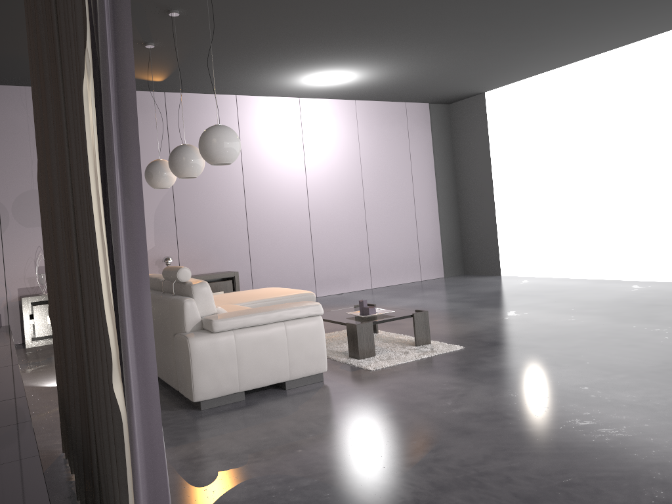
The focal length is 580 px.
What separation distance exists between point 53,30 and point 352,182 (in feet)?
23.7

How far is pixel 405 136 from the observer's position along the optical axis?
9676mm

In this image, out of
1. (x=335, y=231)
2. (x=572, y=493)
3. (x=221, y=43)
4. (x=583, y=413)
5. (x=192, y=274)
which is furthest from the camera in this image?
(x=335, y=231)

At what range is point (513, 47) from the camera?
702 cm

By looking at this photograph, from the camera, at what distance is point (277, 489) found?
7.67 ft

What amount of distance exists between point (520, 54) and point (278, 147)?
11.6 feet

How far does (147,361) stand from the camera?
6.11ft

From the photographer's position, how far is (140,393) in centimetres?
185

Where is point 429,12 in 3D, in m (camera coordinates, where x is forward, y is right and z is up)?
(5.58, 0.90, 2.02)

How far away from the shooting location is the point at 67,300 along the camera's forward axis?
2.37 meters

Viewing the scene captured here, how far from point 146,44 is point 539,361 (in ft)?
15.1

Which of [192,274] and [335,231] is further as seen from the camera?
[335,231]

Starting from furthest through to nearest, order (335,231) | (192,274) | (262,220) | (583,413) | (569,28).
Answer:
(335,231) > (262,220) > (192,274) > (569,28) > (583,413)

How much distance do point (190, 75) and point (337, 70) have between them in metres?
1.81

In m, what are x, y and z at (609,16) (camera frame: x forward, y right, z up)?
(6.17, 2.90, 2.19)

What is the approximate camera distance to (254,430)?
3060mm

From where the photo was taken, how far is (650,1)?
5813mm

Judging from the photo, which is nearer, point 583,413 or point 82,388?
point 82,388

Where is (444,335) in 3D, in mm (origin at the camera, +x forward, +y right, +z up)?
(5085, 950, -983)

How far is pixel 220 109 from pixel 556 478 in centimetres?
683

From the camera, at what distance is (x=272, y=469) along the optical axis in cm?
254

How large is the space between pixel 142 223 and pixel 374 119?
25.6 ft
